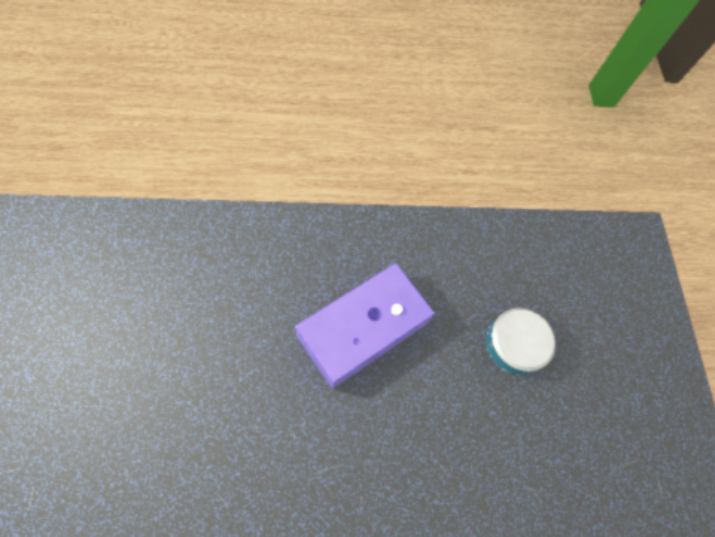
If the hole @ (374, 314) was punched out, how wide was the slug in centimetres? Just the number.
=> 2
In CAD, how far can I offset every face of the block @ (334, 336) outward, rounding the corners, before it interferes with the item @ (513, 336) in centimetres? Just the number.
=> 8
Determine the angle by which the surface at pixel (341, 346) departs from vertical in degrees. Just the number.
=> 90
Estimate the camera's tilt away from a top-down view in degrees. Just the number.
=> 24
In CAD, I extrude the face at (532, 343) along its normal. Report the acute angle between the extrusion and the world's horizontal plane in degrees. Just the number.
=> 90
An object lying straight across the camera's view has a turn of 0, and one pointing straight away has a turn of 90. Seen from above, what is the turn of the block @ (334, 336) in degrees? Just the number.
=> 35
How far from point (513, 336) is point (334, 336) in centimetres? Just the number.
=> 24
